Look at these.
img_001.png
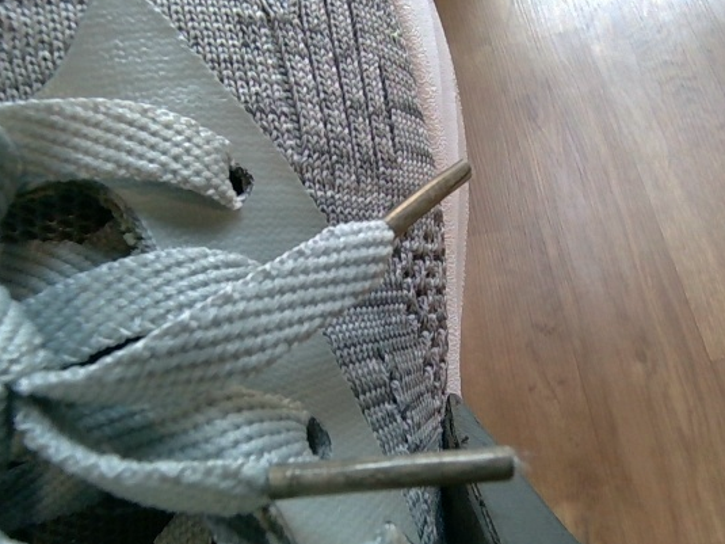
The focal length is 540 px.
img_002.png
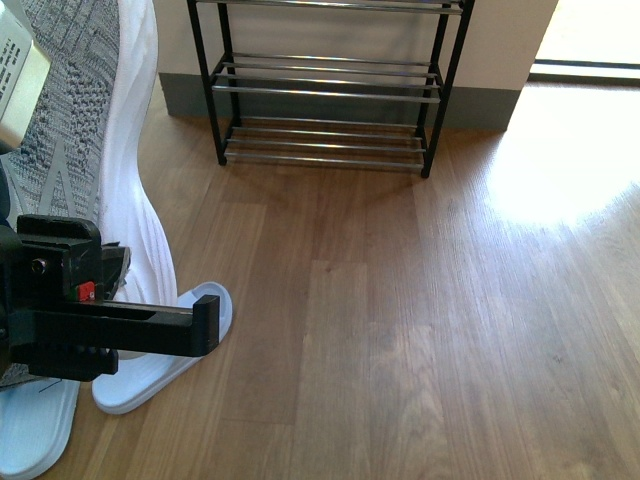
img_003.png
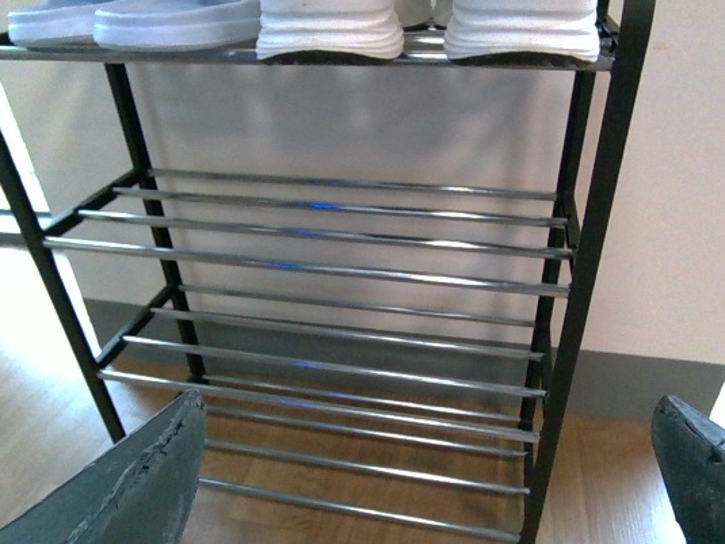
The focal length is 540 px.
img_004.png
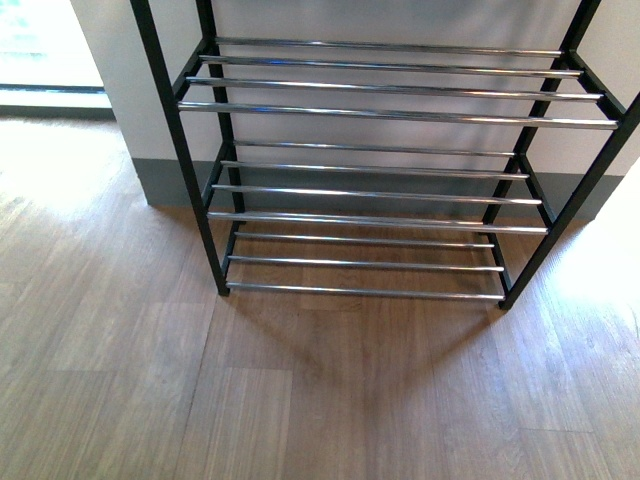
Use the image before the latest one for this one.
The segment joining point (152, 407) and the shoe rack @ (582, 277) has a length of 68.9 cm.
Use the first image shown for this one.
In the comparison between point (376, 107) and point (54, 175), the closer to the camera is point (54, 175).
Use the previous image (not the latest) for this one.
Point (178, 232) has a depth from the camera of 75.7 cm.
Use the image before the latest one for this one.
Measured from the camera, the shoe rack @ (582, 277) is 39.9 cm away.
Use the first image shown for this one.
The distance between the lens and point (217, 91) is 8.2 cm.
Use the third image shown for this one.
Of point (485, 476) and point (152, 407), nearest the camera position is point (485, 476).
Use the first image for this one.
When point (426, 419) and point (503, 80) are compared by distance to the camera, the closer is point (426, 419).
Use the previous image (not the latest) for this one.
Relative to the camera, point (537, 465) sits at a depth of 54.5 cm.
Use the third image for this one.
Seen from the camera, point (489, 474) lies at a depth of 70.5 cm.
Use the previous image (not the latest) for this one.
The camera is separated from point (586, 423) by 77.7 cm.
